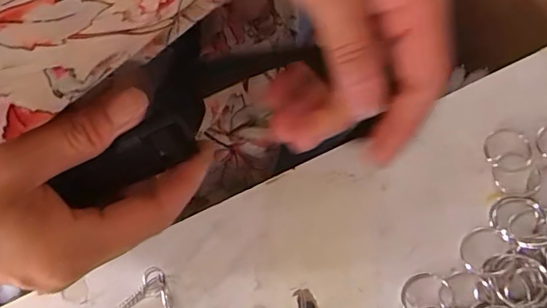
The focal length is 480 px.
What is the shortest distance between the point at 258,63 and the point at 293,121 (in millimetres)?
32

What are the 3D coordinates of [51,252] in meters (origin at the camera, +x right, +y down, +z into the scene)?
(-0.080, 0.035, 0.175)

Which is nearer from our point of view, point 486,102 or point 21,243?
point 21,243

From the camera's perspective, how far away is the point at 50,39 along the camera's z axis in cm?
14.5

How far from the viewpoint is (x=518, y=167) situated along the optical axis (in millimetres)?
250

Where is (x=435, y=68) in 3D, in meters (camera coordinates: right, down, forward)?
(0.066, -0.035, 0.196)

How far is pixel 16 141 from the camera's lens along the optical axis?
0.567 feet

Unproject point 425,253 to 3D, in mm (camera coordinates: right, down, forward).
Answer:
(76, 50, 242)

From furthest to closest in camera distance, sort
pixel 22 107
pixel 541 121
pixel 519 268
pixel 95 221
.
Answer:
pixel 541 121
pixel 519 268
pixel 95 221
pixel 22 107

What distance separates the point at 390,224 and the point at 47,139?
16.4 cm

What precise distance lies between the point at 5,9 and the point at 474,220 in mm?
221

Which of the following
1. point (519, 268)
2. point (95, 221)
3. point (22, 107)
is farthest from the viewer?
point (519, 268)

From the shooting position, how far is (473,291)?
23.7 cm

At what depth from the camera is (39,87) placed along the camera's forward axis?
15.9cm

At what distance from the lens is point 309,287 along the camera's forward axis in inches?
9.56

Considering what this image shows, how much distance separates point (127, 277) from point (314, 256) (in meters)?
0.095

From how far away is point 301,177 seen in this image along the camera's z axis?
0.257 metres

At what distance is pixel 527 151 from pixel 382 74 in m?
0.103

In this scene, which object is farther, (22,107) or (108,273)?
(108,273)

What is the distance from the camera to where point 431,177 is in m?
0.254

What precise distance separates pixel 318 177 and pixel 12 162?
14.4 centimetres

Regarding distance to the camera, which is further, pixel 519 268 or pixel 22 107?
pixel 519 268

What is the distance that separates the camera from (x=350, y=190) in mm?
254
